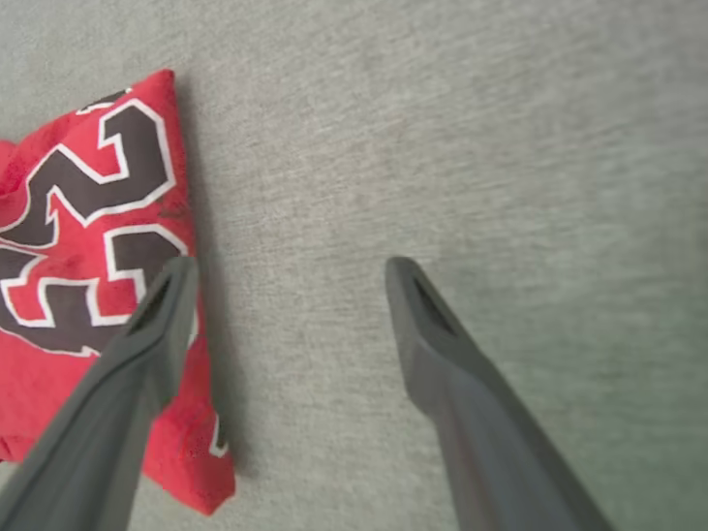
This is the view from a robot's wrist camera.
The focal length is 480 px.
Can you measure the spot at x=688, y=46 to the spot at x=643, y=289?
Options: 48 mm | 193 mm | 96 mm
48 mm
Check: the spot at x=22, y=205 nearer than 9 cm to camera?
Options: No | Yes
No
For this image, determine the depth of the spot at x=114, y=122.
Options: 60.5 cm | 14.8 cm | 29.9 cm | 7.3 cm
14.8 cm
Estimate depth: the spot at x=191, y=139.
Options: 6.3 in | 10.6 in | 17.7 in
6.3 in
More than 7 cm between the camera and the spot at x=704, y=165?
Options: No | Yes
Yes
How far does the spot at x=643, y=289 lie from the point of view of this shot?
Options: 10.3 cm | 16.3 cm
10.3 cm
